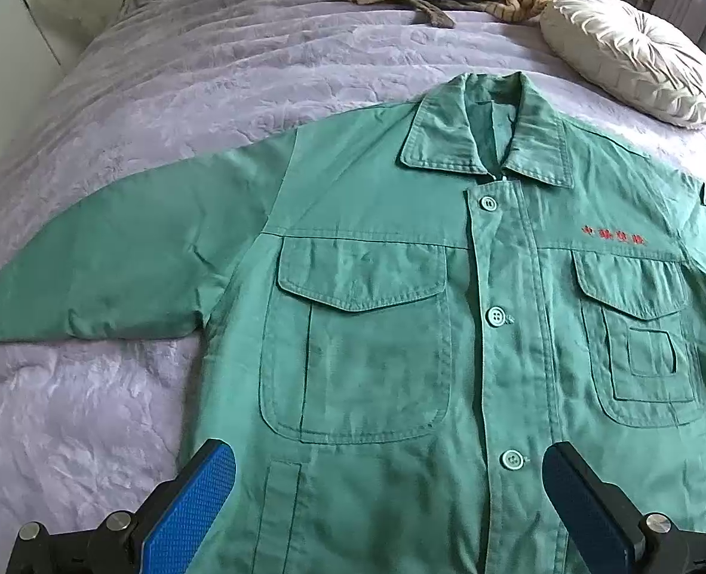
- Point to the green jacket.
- x=383, y=347
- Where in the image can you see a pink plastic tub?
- I don't see the pink plastic tub anywhere in the frame.
